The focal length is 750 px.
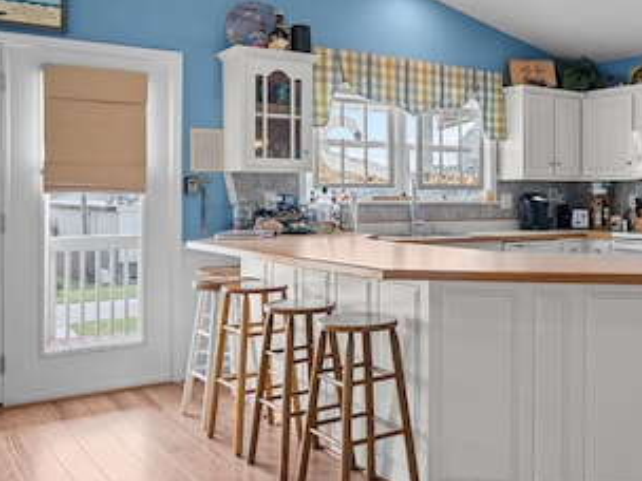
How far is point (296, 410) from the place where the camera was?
3.48 m

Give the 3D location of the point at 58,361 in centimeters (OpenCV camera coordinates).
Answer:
(-149, 69, 465)

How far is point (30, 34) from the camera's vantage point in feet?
14.6

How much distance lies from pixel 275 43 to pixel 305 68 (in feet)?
0.82

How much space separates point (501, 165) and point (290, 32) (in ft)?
7.15

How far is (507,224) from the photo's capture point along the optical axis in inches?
245

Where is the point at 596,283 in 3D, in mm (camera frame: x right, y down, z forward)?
(970, 154, 2535)

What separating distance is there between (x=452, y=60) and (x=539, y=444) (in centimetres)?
379

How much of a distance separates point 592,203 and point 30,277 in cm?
447

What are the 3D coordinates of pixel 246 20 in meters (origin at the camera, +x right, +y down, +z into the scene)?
(-0.48, -1.46, 4.96)

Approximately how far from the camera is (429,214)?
5.91 m

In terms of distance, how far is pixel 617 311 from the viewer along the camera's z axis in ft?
8.48

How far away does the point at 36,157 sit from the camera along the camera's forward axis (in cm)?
452

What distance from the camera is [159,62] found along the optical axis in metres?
4.78

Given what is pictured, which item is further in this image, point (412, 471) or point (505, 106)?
point (505, 106)

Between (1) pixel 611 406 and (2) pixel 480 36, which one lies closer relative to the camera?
(1) pixel 611 406

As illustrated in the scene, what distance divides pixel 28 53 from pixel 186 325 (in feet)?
6.11

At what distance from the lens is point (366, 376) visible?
2853 millimetres

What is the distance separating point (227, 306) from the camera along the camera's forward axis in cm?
384

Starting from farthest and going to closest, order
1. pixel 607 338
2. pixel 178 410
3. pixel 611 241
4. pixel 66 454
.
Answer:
pixel 611 241
pixel 178 410
pixel 66 454
pixel 607 338

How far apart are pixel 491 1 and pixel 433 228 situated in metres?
1.81

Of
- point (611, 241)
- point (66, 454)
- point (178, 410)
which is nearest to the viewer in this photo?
point (66, 454)

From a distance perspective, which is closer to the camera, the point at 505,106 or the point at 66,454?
the point at 66,454
